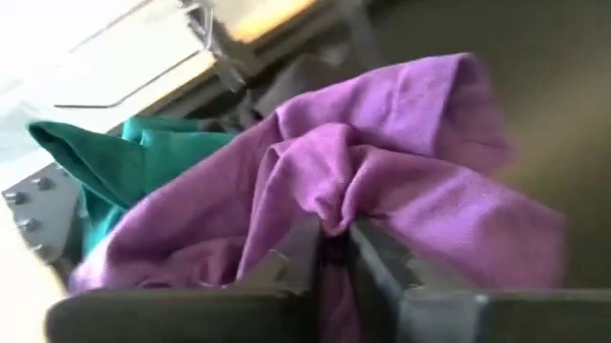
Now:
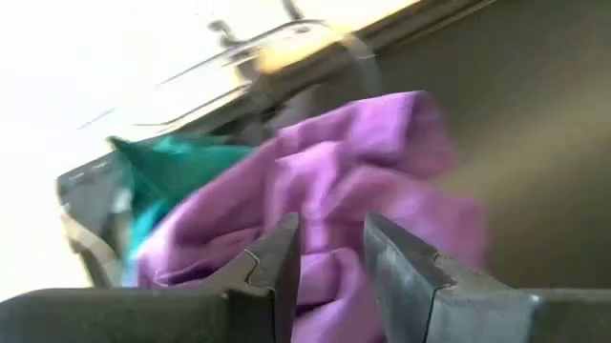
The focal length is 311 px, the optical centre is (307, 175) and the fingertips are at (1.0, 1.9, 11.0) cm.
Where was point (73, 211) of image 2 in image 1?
[34, 222]
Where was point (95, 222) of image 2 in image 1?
[61, 232]
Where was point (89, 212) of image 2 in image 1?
[54, 222]
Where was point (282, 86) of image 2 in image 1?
[258, 56]
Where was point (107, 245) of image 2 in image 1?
[69, 259]
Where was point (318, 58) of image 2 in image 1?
[303, 19]
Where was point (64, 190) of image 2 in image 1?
[24, 198]
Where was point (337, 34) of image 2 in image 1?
out of view
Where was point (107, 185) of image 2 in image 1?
[69, 189]
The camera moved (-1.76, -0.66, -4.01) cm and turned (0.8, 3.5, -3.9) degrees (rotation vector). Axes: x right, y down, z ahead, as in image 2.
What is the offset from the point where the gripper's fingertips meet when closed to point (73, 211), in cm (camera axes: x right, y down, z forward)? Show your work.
Match in image 1: (34, 222)
Lens distortion: small
Without the rotation = (34, 222) rotated by (-0.8, -3.5, 3.9) degrees = (-5, 209)
Parallax in x = -5 - 73 = -78 px
Pixels from centre = -5 - 307 = -312 px
Depth = (focal length * move right - pixels from centre * move ahead) / parallax = (311 * (-1.76) - (-312) * (-4.01)) / (-78) = (-547.36 - 1251.12) / (-78) = -1798.48 / (-78) = 23.1 cm
Right of the camera ≈ -17.7 cm
Down from the camera ≈ 2.8 cm
Offset = (right, down, depth) - fingertips = (-17.7, 2.8, 23.1) - (1.0, 1.9, 11.0) = (-18.7, 0.9, 12.1) cm
Between the fingers? no
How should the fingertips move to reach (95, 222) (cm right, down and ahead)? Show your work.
Match in image 1: (61, 232)
Lens distortion: small
Without the rotation = (61, 232) rotated by (-0.8, -3.5, 3.9) degrees = (24, 221)
Parallax in x = 24 - 95 = -71 px
Pixels from centre = 24 - 307 = -283 px
Depth = (focal length * move right - pixels from centre * move ahead) / parallax = (311 * (-1.76) - (-283) * (-4.01)) / (-71) = (-547.36 - 1134.83) / (-71) = -1682.19 / (-71) = 23.7 cm
Right of the camera ≈ -16.4 cm
Down from the camera ≈ 3.7 cm
Offset = (right, down, depth) - fingertips = (-16.4, 3.7, 23.7) - (1.0, 1.9, 11.0) = (-17.4, 1.8, 12.7) cm
Between the fingers? no
